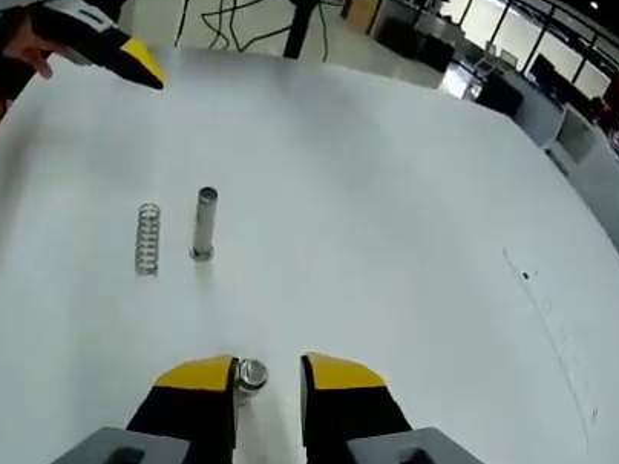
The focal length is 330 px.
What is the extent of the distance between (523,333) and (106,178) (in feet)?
1.39

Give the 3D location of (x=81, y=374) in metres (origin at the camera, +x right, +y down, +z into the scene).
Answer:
(-0.123, 0.083, 0.136)

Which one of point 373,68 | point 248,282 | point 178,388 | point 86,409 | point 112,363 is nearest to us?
point 178,388

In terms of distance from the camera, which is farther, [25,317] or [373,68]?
[373,68]

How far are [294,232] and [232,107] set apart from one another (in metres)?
0.20

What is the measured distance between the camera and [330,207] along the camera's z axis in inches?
11.62

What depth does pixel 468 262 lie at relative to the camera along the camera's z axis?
0.31 m

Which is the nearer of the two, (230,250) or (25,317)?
(25,317)

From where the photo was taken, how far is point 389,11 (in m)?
3.79

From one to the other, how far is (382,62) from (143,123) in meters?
3.83

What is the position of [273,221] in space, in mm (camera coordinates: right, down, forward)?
(-29, -9, 261)

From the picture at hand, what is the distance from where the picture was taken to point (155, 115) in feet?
1.01

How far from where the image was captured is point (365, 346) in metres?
0.21

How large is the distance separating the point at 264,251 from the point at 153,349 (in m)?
0.11

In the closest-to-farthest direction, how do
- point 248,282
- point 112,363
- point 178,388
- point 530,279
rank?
1. point 178,388
2. point 112,363
3. point 248,282
4. point 530,279

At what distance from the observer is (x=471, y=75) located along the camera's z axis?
427.5 centimetres

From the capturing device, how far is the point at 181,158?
27.6 cm

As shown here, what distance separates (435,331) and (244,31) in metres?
3.18

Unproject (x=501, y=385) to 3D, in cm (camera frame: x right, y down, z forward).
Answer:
(17.1, 13.1, 22.2)

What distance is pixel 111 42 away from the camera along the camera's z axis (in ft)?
0.57

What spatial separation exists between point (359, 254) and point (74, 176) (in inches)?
9.92

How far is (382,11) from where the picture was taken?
3784 mm

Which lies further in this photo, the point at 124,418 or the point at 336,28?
the point at 336,28
